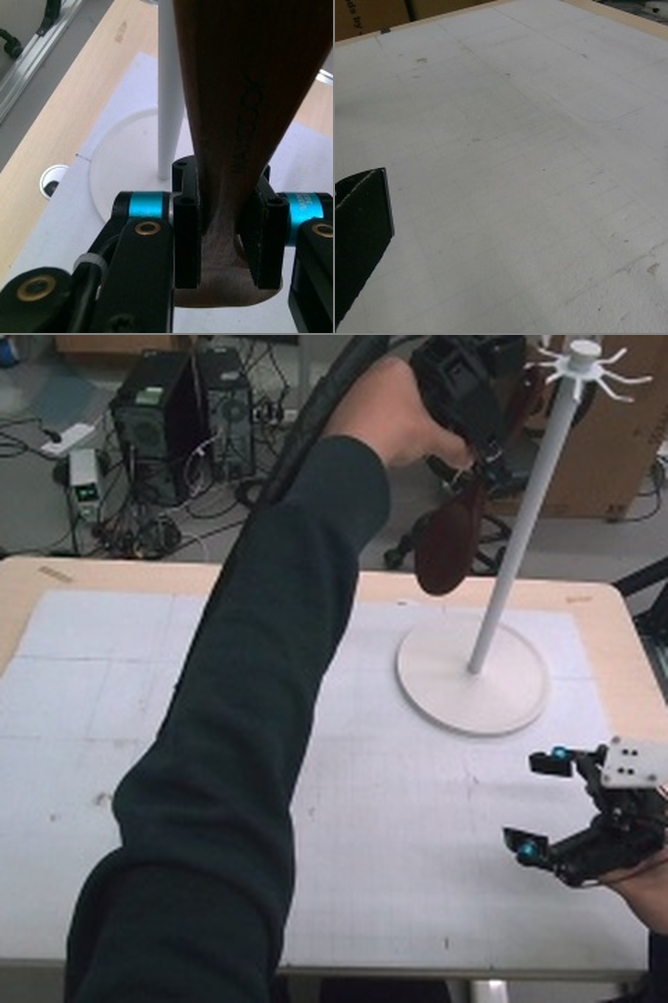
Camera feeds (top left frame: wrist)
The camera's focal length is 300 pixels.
From where the picture was taken, point (99, 174) is about 431mm away.
Point (133, 257) lies at roughly 60mm from the camera.
Of point (258, 120) and the pole at (168, 89), the camera is closer to point (258, 120).
Looking at point (242, 278) and point (14, 300), the camera sits closer to point (14, 300).
The straight-line distance between point (14, 300) and the pole at (168, 89) is 143mm.
The actual distance between point (258, 120) and point (65, 96) is close to 475mm.
Relative to the camera, point (104, 236) sits at a depth of 79mm.
